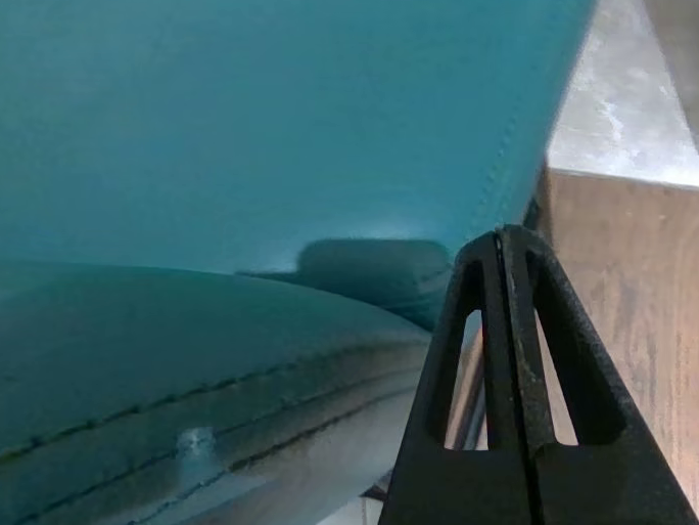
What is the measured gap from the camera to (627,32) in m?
0.937

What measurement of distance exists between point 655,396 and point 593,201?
0.883ft

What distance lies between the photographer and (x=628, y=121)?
0.883 meters

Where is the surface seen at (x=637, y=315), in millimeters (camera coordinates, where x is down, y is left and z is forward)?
(67, -361, 785)

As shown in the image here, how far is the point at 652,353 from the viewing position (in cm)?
76.5

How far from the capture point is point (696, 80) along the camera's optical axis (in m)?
0.882

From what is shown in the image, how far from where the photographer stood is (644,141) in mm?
866

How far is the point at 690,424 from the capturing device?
0.726 meters

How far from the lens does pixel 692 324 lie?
0.765 meters

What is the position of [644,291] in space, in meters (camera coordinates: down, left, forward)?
(0.036, -0.374, 0.794)

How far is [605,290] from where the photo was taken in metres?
0.805

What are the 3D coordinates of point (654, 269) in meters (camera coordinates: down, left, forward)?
(0.009, -0.391, 0.800)

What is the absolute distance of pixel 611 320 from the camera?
788 mm
